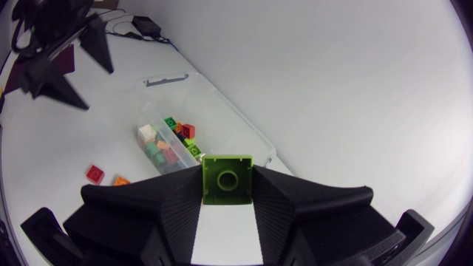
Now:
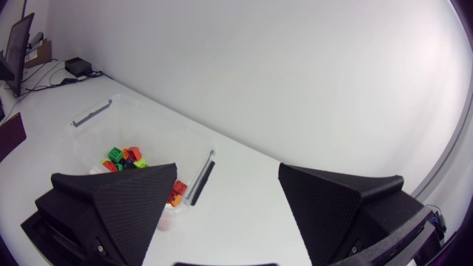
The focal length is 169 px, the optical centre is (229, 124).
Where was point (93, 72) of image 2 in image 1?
[160, 37]
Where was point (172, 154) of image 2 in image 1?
[226, 147]
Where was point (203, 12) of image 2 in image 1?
[291, 29]
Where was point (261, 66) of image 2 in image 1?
[324, 99]
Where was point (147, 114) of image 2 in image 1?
[219, 102]
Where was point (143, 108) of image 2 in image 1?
[217, 95]
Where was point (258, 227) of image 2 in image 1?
hidden
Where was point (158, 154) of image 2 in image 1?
[212, 140]
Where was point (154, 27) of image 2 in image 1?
[239, 22]
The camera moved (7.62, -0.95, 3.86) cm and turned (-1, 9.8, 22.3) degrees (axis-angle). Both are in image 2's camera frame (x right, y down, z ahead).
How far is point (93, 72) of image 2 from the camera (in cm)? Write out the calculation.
Match in image 1: (160, 37)
Lens distortion: too large to triangulate
Estimated depth ≈ 69.1 cm
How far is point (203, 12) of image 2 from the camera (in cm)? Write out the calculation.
Match in image 1: (291, 29)
Lens distortion: too large to triangulate
Estimated depth ≈ 47.2 cm
